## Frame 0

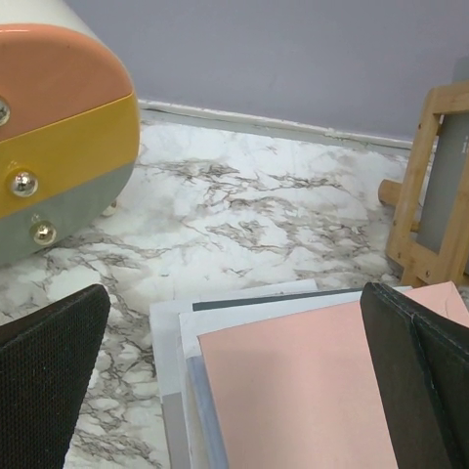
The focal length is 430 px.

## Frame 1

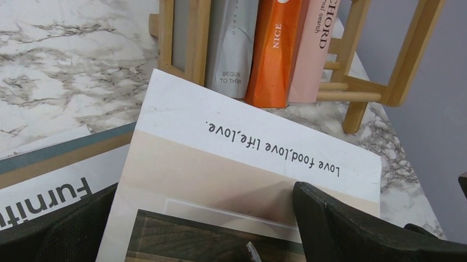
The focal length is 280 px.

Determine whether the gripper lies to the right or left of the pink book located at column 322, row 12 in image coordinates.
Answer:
left
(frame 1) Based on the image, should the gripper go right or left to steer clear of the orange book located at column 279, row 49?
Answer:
left
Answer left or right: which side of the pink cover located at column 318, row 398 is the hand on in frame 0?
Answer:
left
